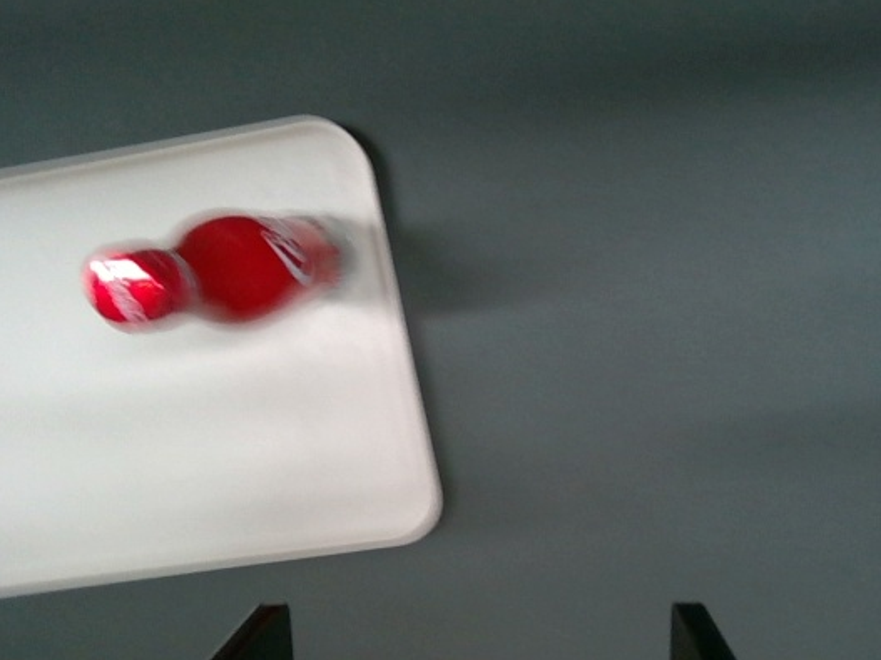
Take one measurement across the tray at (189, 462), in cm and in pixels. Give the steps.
Actual span ≈ 27.5 cm
Edge pixels: (154, 145), (210, 569)
Span in the image = √((210 - 154)² + (569 - 145)²) = 428 px
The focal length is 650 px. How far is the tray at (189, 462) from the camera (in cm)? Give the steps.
Depth = focal length · actual span / span in the image = 650 · 27.5 / 428 = 41.8 cm
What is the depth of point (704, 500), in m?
0.422
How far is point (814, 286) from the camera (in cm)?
38.6
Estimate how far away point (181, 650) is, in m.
0.460
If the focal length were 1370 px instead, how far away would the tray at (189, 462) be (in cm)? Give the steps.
Depth = focal length · actual span / span in the image = 1370 · 27.5 / 428 = 88.0 cm
